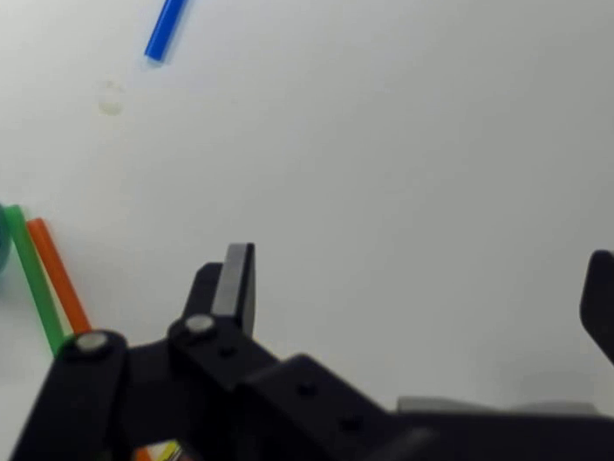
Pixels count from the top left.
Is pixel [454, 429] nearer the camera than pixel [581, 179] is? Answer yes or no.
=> yes
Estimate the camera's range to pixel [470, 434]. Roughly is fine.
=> The depth is 92 millimetres.
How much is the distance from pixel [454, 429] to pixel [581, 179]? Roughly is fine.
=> I get 231 millimetres.
